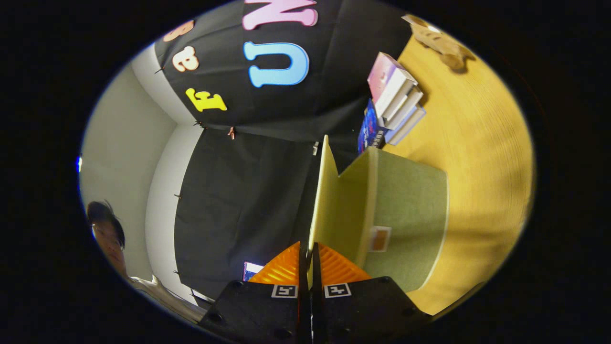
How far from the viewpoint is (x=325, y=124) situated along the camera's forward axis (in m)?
1.016

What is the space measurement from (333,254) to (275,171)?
3.589 feet

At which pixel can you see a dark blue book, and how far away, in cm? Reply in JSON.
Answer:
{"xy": [368, 129], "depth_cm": 50.2}

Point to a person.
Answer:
(112, 239)

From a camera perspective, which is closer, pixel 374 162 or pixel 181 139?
pixel 374 162

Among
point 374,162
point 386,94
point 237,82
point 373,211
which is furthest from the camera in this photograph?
point 237,82

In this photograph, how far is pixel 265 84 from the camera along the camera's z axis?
0.674 meters

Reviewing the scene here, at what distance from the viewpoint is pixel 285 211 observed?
3.592ft

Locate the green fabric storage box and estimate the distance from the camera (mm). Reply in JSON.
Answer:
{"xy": [405, 210], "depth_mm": 177}

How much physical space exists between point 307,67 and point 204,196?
51.88 inches

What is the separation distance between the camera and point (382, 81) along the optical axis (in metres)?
0.322

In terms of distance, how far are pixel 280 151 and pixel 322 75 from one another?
0.745m

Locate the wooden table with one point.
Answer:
[477,143]

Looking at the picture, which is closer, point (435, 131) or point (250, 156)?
point (435, 131)

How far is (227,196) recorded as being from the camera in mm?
1133

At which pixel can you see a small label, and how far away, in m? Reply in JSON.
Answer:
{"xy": [380, 239], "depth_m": 0.161}

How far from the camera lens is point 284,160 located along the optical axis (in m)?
1.178

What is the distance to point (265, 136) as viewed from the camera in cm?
122.8

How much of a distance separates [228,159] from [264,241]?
2.664ft

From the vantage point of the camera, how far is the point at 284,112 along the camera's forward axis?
935 mm

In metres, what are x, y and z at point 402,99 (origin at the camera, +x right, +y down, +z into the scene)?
(0.214, -0.209, 0.273)

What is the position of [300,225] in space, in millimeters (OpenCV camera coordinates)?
(-64, 388, 1065)
